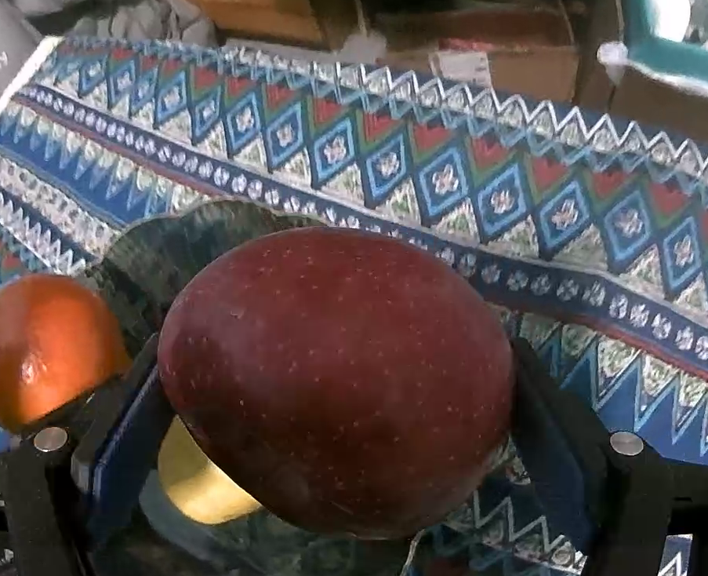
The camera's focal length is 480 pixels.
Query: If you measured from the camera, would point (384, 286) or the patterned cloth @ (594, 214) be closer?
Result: point (384, 286)
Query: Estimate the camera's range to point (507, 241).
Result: ~24.8 cm
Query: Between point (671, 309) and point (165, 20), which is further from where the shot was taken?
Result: point (165, 20)
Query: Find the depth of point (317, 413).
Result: ~8.2 cm
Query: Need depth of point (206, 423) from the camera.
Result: ~9.2 cm
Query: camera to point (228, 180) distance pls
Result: ~31.3 cm
